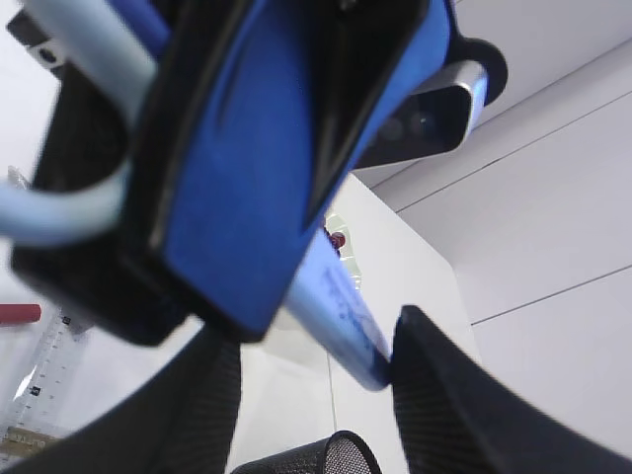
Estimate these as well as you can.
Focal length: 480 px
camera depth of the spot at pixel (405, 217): 145.1 centimeters.
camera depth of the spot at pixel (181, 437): 7.0 centimeters.
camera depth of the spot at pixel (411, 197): 147.9 centimeters.
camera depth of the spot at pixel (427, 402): 9.0 centimeters.
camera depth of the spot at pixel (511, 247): 117.3 centimeters.
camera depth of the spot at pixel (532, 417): 7.2 centimeters.
